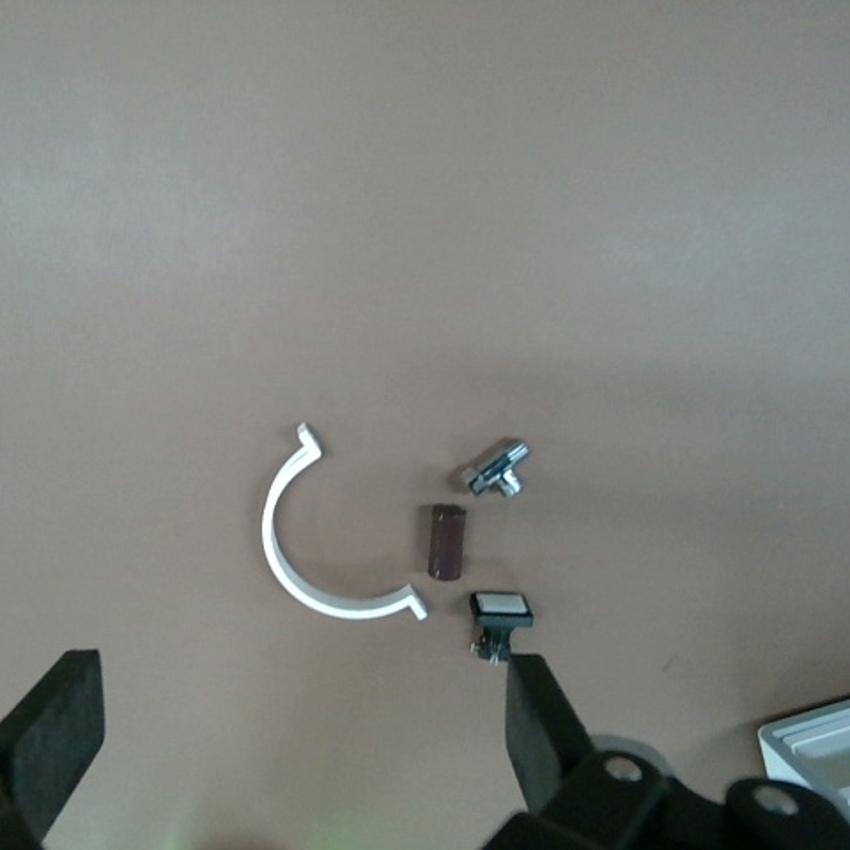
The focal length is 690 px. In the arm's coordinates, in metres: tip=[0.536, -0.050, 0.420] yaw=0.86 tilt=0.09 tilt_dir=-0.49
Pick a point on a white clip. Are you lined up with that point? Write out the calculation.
White clip: at (275, 548)
Where the gripper would land: (324, 417)
Offset right in the picture ≈ -0.047 m
Offset up in the picture ≈ -0.114 m
Picture right, in the arm's axes = (cos(yaw), sin(yaw)) = (cos(0.86), sin(0.86)) = (0.652, 0.758)
Picture up, in the arm's axes = (-sin(yaw), cos(yaw)) = (-0.758, 0.652)
Move = offset right × picture right + offset up × picture up = -0.047 × (0.652, 0.758) + (-0.114) × (-0.758, 0.652) = (0.056, -0.110) m
Target = tip + move = (0.536, -0.050) + (0.056, -0.110) = (0.592, -0.160) m
Length of the move = √(0.056² + (-0.110)²) = 0.123 m
Lined up (within 0.02 m)? 0.123 ≥ 0.02, so no
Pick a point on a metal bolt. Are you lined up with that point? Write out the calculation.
Metal bolt: at (496, 468)
Where the gripper would land: (324, 417)
Offset right in the picture ≈ 0.143 m
Offset up in the picture ≈ -0.045 m
Picture right, in the arm's axes = (cos(yaw), sin(yaw)) = (cos(0.86), sin(0.86)) = (0.652, 0.758)
Picture up, in the arm's axes = (-sin(yaw), cos(yaw)) = (-0.758, 0.652)
Move = offset right × picture right + offset up × picture up = 0.143 × (0.652, 0.758) + (-0.045) × (-0.758, 0.652) = (0.127, 0.079) m
Target = tip + move = (0.536, -0.050) + (0.127, 0.079) = (0.663, 0.029) m
Length of the move = √(0.127² + 0.079²) = 0.150 m
Lined up (within 0.02 m)? 0.150 ≥ 0.02, so no
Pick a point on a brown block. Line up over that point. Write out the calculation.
Brown block: at (443, 540)
Where the gripper would land: (324, 417)
Offset right in the picture ≈ 0.098 m
Offset up in the picture ≈ -0.107 m
Picture right, in the arm's axes = (cos(yaw), sin(yaw)) = (cos(0.86), sin(0.86)) = (0.652, 0.758)
Picture up, in the arm's axes = (-sin(yaw), cos(yaw)) = (-0.758, 0.652)
Move = offset right × picture right + offset up × picture up = 0.098 × (0.652, 0.758) + (-0.107) × (-0.758, 0.652) = (0.145, 0.005) m
Target = tip + move = (0.536, -0.050) + (0.145, 0.005) = (0.681, -0.045) m
Length of the move = √(0.145² + 0.005²) = 0.145 m
Lined up to begin with (within 0.02 m)? 0.145 ≥ 0.02, so no
